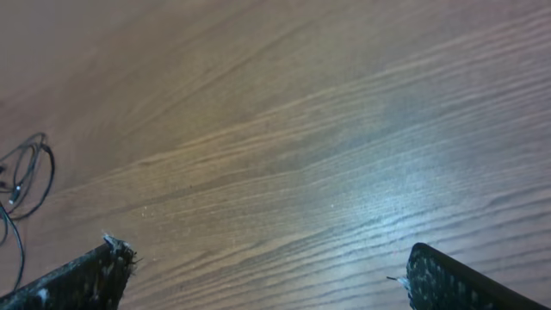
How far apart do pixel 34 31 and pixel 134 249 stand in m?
0.60

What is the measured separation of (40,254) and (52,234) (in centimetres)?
4.1

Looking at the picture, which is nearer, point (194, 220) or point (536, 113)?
point (536, 113)

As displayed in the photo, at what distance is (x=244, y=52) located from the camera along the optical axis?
432 millimetres

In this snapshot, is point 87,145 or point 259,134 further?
point 87,145

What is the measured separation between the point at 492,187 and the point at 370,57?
18.5cm

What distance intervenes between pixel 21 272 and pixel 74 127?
294mm

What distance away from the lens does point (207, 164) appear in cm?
39.3

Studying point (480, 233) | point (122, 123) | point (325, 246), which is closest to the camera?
point (480, 233)

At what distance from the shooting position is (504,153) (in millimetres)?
241

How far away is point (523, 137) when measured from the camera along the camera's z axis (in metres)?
0.24

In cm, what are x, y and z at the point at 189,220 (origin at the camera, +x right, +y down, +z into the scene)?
(-11.3, 9.1, 37.7)

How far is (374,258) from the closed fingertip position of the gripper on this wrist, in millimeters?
203

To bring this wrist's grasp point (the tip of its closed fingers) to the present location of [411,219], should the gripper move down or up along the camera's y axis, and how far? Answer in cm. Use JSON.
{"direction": "down", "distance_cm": 2.6}

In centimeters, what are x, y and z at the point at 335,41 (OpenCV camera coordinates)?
(8.0, -14.5, 36.1)

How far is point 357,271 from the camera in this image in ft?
0.87

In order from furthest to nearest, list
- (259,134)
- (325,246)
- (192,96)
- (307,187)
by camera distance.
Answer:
(192,96) > (259,134) > (307,187) > (325,246)

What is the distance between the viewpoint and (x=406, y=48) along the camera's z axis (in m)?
0.31

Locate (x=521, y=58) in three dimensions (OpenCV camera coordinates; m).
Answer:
(0.231, -0.088, 0.258)

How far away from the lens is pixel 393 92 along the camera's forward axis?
0.997 ft

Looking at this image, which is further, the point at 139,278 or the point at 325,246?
the point at 139,278

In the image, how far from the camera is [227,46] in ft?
1.49

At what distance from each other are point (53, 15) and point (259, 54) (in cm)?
53.8

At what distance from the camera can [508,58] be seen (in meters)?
0.26

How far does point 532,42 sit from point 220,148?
0.35 meters

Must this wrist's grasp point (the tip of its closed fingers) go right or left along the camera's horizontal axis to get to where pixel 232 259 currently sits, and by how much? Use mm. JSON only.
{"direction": "left", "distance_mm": 48}

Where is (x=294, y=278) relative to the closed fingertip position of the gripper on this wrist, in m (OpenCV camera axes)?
(0.022, 0.095, 0.195)
